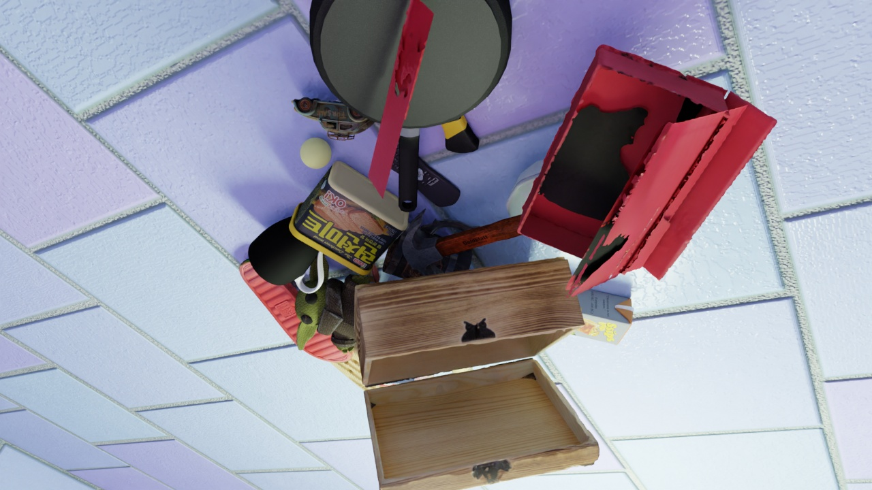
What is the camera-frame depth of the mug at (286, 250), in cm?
93.3
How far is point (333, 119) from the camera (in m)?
0.722
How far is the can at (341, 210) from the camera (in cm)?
85.5
